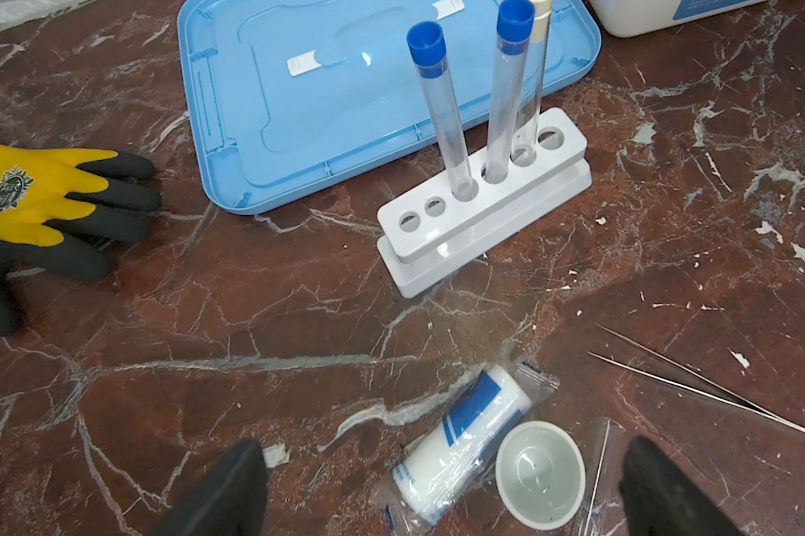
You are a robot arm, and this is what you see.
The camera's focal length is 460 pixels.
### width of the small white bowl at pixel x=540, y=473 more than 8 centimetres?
No.

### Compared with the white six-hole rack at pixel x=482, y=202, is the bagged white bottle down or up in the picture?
Down.

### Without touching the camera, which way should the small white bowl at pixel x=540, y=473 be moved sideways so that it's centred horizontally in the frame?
Left.

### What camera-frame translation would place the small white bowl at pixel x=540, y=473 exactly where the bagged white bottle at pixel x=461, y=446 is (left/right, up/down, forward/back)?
Left by 4.1 centimetres; up by 1.0 centimetres; forward by 0.8 centimetres.

